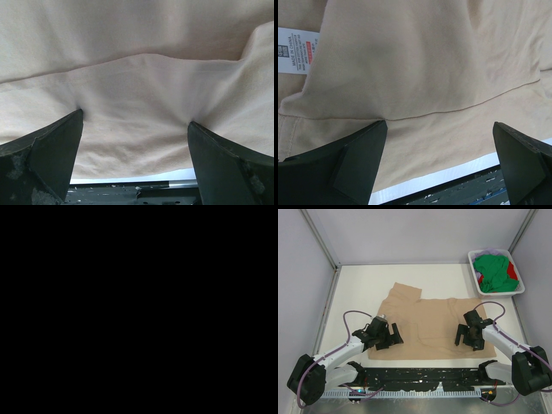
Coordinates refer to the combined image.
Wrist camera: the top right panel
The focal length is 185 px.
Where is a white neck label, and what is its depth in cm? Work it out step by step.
Pixel: (293, 51)
Edge pixels: (285, 72), (291, 28)
Span in pixels = sqrt((291 - 285)**2 + (72 - 28)**2) = 44 px
Physical span ~ 2.6 cm
Distance = focal length * physical span / span in pixels = 185 * 2.6 / 44 = 10.9 cm
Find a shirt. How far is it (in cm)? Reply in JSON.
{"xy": [432, 64], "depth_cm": 14.6}
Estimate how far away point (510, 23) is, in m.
0.164
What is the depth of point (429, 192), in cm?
23.1
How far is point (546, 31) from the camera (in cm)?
19.1
